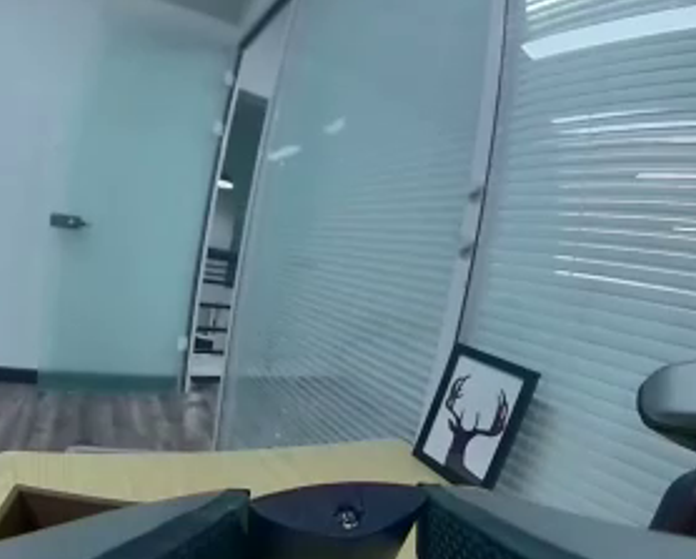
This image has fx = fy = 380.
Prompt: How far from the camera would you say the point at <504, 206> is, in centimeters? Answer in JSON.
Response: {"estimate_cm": 61.5}

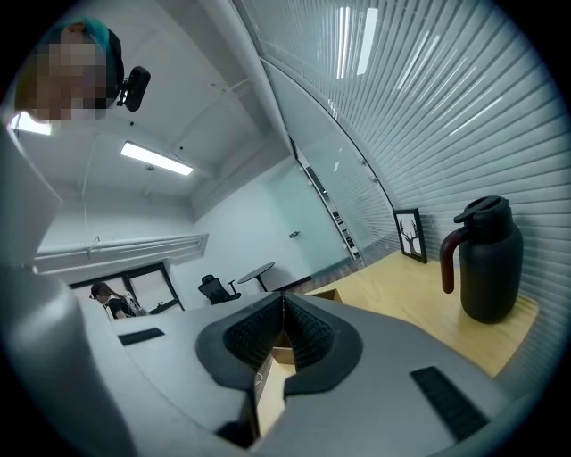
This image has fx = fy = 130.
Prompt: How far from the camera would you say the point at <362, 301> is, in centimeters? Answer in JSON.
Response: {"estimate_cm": 39.5}

